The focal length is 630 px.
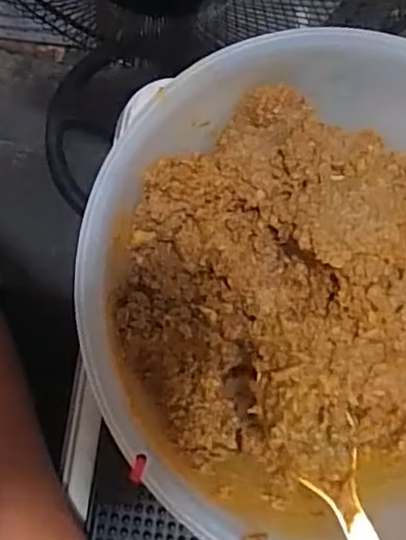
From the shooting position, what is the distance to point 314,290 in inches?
13.06

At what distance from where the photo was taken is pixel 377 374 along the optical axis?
317mm

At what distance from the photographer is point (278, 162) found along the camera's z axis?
33.5cm

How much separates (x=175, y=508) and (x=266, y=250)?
0.455 feet

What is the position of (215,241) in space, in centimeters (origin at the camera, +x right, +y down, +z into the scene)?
(0.5, -1.6, 31.6)

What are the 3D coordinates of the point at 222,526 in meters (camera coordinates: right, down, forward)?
(0.006, 0.098, 0.268)

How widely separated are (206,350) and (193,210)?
0.072 meters

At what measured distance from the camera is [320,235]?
30.7cm

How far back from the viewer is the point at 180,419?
32.3 cm

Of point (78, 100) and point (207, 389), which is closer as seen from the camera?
point (207, 389)

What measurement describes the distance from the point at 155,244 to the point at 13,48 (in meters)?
0.985

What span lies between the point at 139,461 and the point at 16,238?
865mm

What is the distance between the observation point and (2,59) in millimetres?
1163

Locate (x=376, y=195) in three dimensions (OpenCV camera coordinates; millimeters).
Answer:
(83, -38, 310)

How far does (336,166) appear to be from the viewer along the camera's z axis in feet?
1.097

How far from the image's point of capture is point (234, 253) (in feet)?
1.037

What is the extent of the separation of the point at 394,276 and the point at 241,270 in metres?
0.073

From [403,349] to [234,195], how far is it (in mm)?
109

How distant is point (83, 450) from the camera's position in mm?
371
